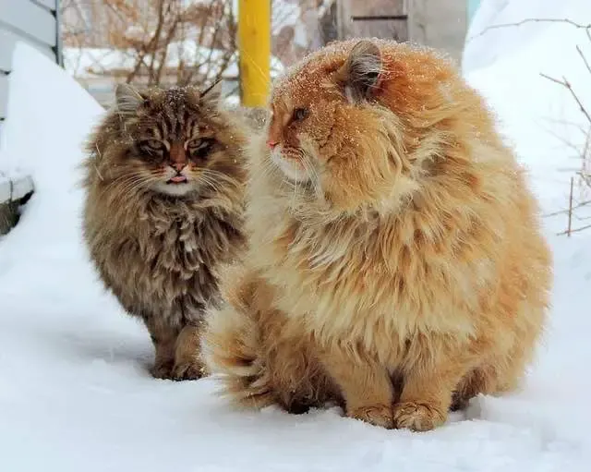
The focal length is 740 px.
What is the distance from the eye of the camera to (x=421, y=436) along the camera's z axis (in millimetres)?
1847

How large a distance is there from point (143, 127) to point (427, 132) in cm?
148

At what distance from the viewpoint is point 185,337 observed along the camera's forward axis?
302 cm

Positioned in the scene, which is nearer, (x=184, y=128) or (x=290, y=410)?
(x=290, y=410)

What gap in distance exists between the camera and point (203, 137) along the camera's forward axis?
9.91ft

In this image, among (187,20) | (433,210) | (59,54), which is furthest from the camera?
(187,20)

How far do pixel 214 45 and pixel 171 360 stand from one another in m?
6.01

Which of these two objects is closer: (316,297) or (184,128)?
(316,297)

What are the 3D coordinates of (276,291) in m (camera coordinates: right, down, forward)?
(-0.05, 0.15, 2.03)

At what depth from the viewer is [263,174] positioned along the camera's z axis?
2.03 metres

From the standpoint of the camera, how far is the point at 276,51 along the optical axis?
30.5 feet

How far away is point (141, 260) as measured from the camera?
298cm

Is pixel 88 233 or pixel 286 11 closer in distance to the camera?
pixel 88 233

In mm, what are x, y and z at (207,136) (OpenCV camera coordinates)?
(-360, -407, 3025)

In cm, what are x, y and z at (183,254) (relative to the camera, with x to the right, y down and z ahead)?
(-46, 8, 301)

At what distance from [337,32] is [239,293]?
726 cm

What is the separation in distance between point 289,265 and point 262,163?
0.30 metres

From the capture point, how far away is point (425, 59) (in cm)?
195

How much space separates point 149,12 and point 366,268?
7.28 m

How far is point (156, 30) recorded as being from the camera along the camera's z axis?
318 inches

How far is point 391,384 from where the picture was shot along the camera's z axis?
204 cm

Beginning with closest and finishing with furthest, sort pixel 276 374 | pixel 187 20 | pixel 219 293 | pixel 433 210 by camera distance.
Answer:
1. pixel 433 210
2. pixel 276 374
3. pixel 219 293
4. pixel 187 20

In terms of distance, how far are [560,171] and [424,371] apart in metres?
3.25
